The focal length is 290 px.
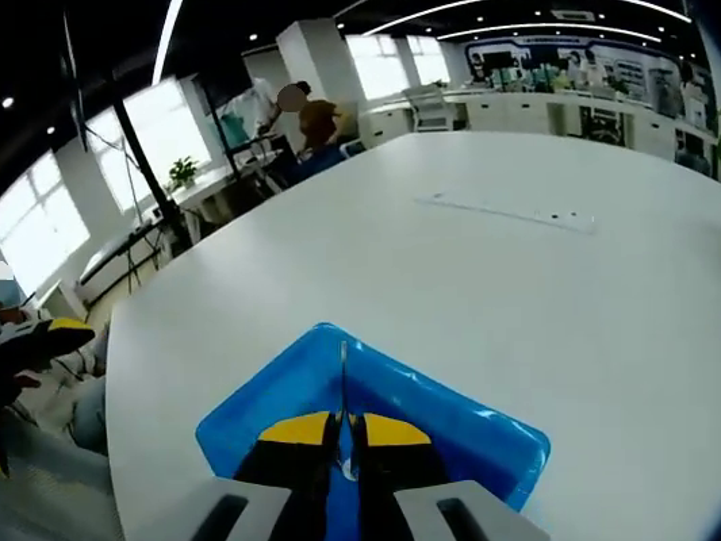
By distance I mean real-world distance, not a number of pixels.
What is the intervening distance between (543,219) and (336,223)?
31.8cm

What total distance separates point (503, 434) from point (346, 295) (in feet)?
0.716

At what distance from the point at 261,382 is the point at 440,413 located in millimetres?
112

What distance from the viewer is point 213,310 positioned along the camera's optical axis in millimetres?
349

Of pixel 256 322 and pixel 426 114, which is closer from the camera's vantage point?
pixel 256 322

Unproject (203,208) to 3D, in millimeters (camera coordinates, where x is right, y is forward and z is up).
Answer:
(-1488, 2390, 596)

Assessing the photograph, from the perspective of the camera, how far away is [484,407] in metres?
0.115

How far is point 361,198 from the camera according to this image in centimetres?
53.5

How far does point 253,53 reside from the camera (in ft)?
10.607

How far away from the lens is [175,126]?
9.794 ft

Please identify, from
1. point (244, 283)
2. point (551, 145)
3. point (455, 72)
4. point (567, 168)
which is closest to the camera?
point (244, 283)

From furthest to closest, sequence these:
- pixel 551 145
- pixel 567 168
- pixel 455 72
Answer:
pixel 455 72 > pixel 551 145 > pixel 567 168

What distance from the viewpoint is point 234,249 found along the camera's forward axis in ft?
1.661

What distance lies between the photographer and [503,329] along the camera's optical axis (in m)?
0.209

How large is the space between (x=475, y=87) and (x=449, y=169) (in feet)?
16.288

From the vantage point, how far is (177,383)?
0.812 ft

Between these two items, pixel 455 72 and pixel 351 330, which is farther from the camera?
pixel 455 72

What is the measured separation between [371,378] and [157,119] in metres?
4.369

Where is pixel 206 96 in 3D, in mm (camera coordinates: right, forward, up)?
(-927, 1330, 1081)

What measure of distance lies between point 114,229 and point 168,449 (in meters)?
4.129

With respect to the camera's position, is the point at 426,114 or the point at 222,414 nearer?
the point at 222,414

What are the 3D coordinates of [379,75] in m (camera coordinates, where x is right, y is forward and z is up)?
(0.387, 4.204, 3.461)

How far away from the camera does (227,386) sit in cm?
23.3
